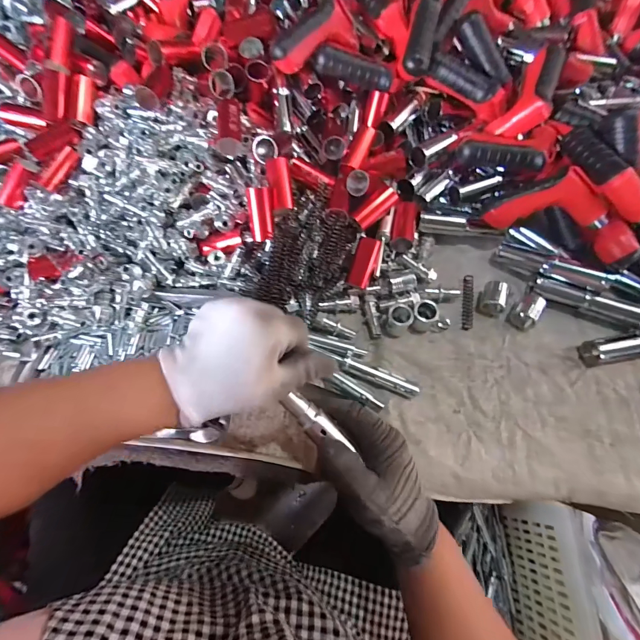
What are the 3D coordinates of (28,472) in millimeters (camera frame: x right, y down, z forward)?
(-202, 105, 237)

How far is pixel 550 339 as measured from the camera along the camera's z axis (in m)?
0.429

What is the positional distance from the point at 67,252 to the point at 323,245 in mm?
313

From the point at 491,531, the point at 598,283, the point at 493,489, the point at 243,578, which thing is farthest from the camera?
the point at 491,531

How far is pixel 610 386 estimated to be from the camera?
0.408 m

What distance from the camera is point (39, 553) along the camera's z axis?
1.555ft

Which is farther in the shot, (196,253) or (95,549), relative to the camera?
(95,549)

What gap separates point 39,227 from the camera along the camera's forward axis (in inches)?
16.45

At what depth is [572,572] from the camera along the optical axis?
0.607 metres

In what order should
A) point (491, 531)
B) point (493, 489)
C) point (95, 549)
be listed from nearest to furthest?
point (493, 489) → point (95, 549) → point (491, 531)

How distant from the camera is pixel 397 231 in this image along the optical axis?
1.478 ft

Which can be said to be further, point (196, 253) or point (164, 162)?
point (196, 253)

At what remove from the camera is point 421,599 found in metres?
0.301

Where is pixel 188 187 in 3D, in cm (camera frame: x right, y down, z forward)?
(-16.6, -16.7, 42.6)

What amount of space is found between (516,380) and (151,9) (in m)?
0.760

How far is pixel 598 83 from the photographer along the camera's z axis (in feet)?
1.886

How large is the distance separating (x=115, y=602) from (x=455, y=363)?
376 mm

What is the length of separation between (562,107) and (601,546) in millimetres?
566

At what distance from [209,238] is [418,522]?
37.9 cm

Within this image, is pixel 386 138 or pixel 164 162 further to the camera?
pixel 386 138

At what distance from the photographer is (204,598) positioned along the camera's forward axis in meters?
0.283

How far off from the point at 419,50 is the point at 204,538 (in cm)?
72.2

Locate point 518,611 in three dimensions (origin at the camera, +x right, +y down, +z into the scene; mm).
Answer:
(395, 580, 734)
